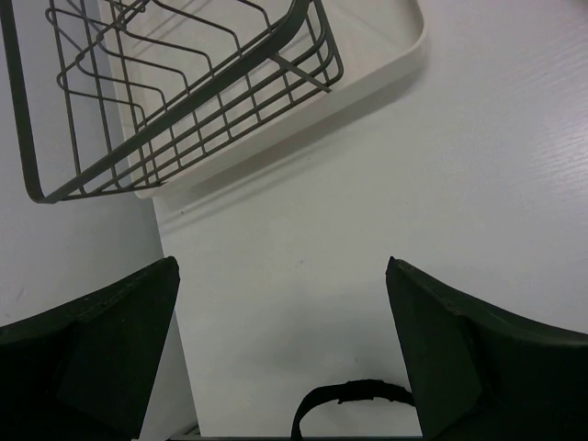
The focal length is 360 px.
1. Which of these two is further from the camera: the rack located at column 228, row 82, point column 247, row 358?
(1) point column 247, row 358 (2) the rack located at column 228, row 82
1
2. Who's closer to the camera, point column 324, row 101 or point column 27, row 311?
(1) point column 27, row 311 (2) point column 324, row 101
2
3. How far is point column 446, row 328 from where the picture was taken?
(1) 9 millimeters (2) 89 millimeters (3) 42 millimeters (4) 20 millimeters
2
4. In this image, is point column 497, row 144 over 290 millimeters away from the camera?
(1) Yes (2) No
2
